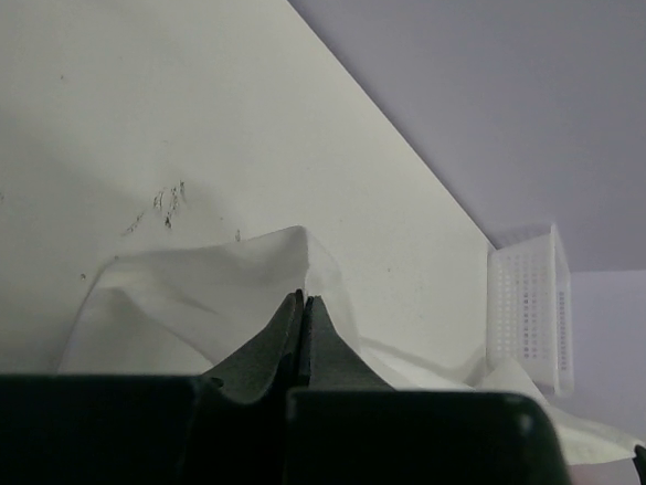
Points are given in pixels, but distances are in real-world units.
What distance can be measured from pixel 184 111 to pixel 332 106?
15.1 cm

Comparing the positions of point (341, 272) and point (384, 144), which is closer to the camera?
point (341, 272)

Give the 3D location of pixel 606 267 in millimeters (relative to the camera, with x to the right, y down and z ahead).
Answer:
(586, 52, 880)

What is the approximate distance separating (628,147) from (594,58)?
0.532 ft

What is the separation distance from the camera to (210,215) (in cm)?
23.4

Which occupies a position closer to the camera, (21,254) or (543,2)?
(21,254)

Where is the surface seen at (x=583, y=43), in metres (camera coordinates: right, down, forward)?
(0.190, -0.145, 0.315)

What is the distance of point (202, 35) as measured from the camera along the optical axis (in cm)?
23.9

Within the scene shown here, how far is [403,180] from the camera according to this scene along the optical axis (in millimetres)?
454

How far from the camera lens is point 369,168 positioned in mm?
393

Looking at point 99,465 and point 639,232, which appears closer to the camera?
point 99,465

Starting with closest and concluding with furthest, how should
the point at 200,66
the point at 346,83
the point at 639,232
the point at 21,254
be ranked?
the point at 21,254
the point at 200,66
the point at 346,83
the point at 639,232

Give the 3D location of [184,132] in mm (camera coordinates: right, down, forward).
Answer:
(-71, -57, 224)

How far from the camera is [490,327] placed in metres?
0.70

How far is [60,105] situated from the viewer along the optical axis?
173mm

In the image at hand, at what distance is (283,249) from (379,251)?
140mm

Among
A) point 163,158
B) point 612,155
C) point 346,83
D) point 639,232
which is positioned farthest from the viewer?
point 639,232

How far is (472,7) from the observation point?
295 mm

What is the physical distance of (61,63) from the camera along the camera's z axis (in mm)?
175

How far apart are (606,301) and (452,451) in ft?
3.41

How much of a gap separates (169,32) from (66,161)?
0.300 feet

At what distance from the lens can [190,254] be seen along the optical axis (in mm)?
220

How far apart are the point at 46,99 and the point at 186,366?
0.430 feet
